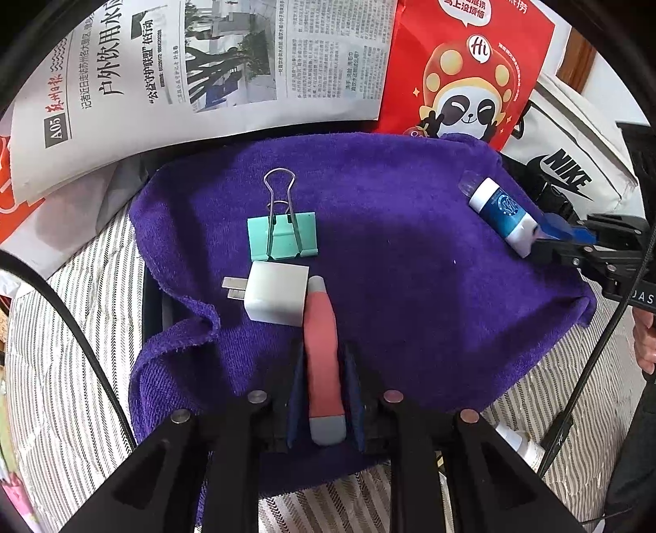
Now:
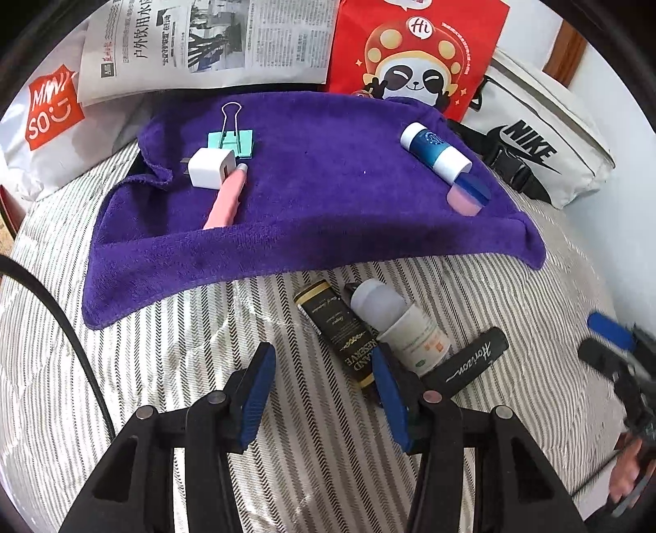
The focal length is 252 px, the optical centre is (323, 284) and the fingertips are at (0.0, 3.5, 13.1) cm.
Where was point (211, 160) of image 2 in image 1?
[282, 288]
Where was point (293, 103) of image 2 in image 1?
[345, 151]
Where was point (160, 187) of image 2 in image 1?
[206, 343]
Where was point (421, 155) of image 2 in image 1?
[494, 222]
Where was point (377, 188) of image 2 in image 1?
[469, 287]
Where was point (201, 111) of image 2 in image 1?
[216, 170]
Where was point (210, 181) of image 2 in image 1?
[280, 317]
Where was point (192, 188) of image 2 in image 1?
[248, 323]
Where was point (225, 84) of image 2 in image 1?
[249, 127]
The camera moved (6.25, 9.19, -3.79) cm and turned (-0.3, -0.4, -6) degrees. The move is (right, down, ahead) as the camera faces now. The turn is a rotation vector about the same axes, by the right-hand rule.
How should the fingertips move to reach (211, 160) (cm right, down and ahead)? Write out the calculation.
Match in image 1: (282, 288)
Lens distortion: too large to triangulate
Depth by eye ≈ 15.1 cm
Right of the camera ≈ -8.0 cm
Down from the camera ≈ -8.8 cm
Offset = (right, down, depth) - fingertips = (-8.0, -8.8, 15.1) - (0.0, 3.5, 13.1) = (-8.0, -12.3, 2.0) cm
Between the fingers? no
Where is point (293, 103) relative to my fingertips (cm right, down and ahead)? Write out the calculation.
Match in image 1: (345, 151)
Lens distortion: too large to triangulate
Depth by eye ≈ 22.1 cm
Right of the camera ≈ -3.3 cm
Down from the camera ≈ -19.8 cm
Offset = (right, down, depth) - fingertips = (-3.3, -19.8, 22.1) - (0.0, 3.5, 13.1) = (-3.3, -23.3, 9.0) cm
Between the fingers? no
